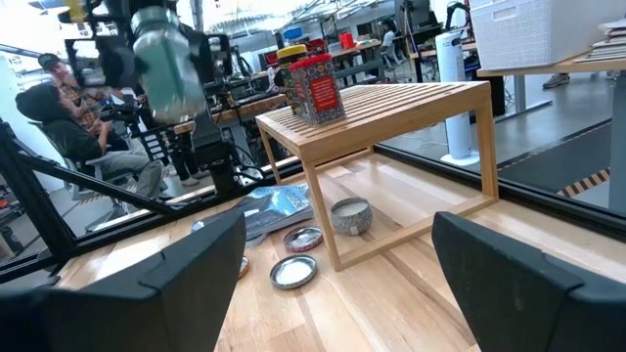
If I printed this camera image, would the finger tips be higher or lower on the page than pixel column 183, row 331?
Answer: higher
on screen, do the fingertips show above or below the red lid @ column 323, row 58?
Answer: below
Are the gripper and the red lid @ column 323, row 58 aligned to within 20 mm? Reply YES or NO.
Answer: NO
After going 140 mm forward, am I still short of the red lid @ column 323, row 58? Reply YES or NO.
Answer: YES
